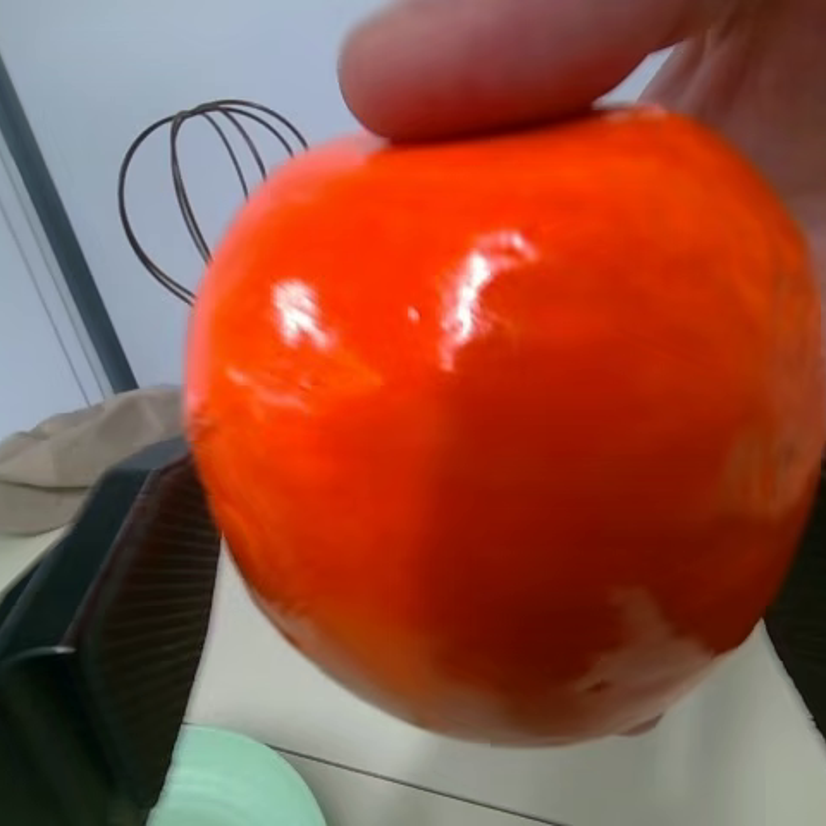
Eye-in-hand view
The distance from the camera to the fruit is 53 millimetres.
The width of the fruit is 61 millimetres.
